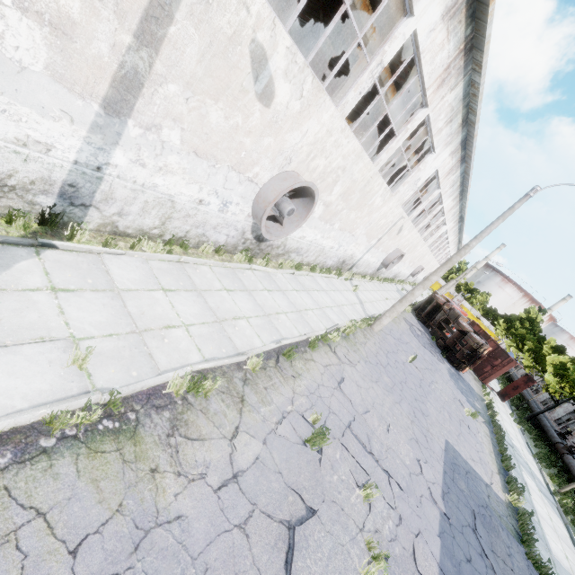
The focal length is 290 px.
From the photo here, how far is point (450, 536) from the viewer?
6.74 meters

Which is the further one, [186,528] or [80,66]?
[80,66]

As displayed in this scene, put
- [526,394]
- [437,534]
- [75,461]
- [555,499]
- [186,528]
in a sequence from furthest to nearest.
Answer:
[526,394]
[555,499]
[437,534]
[186,528]
[75,461]

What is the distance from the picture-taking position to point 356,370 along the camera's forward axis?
388 inches

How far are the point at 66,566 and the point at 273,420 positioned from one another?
351 centimetres

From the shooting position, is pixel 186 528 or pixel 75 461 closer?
pixel 75 461

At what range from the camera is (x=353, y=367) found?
9875mm

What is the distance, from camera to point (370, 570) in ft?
15.5

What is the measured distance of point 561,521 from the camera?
12664 mm

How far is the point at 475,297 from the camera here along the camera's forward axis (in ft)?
256

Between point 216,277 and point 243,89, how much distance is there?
14.9 feet

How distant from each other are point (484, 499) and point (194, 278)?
449 inches

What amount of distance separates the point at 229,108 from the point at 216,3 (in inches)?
63.8

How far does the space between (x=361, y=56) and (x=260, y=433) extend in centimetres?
1358

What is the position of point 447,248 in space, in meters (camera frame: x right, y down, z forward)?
(25.26, -6.16, 45.28)

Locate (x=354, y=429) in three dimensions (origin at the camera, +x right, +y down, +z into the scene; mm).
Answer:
(1664, 3518, 7148)

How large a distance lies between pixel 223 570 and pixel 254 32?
813 cm

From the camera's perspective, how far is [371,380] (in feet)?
33.2

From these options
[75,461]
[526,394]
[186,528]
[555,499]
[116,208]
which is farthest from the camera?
[526,394]

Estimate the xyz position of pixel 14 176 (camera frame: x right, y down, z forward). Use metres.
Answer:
(-4.37, -1.78, 4.61)

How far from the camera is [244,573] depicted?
11.6 feet

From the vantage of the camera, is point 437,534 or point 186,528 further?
point 437,534

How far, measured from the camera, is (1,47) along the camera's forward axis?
11.6 feet
